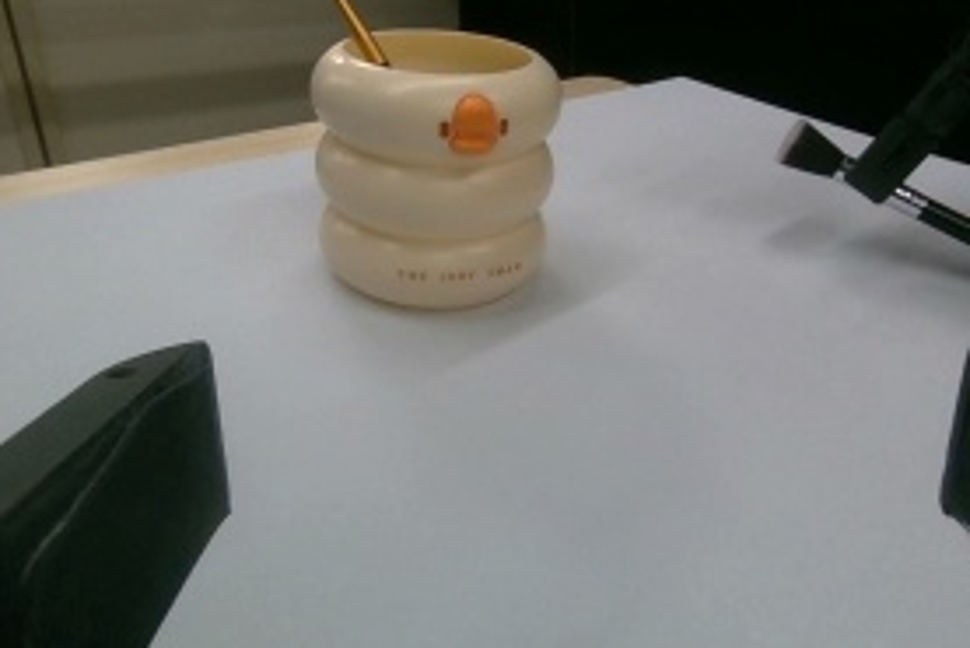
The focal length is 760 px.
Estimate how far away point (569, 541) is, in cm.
22.1
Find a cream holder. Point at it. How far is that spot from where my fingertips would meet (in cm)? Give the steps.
Where the fingertips would meet: at (574, 363), depth ≈ 11.2 cm
Cream holder: at (439, 169), depth ≈ 28.9 cm
Forward = object depth − fingertip depth = 28.9 − 11.2 = 17.7 cm
Right of the fingertips ≈ -3.5 cm
Down from the fingertips ≈ -6.3 cm
Total distance = √(forward² + right² + down²) = √(17.7² + (-3.5)² + (-6.3)²) = 19.1 cm
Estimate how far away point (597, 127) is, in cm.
55.6
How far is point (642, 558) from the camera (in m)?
0.217
